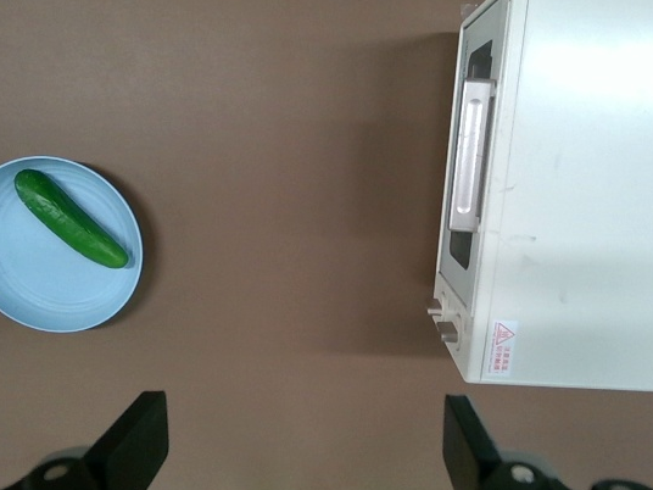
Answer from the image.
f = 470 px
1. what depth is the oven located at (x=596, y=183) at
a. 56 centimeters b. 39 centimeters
b. 39 centimeters
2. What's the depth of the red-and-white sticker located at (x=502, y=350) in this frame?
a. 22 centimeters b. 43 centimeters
b. 43 centimeters
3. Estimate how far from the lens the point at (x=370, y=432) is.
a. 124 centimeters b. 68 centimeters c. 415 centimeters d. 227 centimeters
b. 68 centimeters
